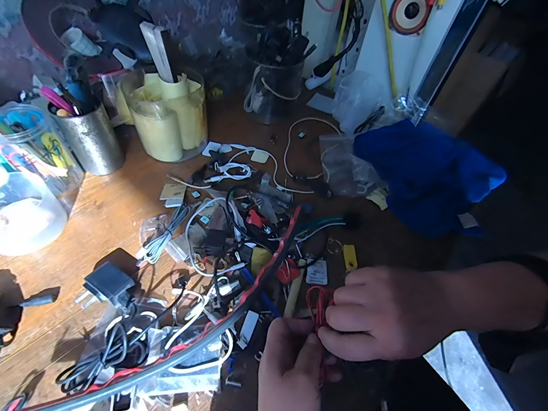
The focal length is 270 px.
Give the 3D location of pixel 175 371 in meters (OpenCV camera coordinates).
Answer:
(-0.104, 0.175, 0.283)

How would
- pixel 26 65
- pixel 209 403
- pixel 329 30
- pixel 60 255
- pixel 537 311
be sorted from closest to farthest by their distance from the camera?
pixel 537 311, pixel 209 403, pixel 60 255, pixel 26 65, pixel 329 30

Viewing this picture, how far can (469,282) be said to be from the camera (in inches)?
9.69

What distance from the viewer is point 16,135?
0.351 meters

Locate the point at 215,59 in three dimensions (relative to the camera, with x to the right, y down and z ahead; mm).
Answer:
(-126, -315, 575)

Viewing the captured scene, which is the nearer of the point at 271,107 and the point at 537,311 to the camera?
the point at 537,311

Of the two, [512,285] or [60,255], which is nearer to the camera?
[512,285]

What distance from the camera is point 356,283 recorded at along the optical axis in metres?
0.245

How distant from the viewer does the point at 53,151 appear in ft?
1.247

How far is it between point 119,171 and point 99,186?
0.044 metres

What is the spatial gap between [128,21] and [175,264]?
1.254ft

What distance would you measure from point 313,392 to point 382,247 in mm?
259

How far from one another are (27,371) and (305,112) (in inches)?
24.25

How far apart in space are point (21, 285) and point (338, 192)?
468 millimetres

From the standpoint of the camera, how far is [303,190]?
0.472 m

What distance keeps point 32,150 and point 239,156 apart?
30.5 centimetres

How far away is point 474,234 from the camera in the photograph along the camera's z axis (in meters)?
0.421

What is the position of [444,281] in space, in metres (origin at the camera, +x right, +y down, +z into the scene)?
(0.157, 0.070, 0.245)

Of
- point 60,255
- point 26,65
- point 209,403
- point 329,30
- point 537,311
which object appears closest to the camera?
point 537,311

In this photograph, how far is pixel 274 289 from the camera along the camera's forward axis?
356 mm

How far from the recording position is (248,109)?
0.593m

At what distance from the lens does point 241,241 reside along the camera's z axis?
1.243 ft
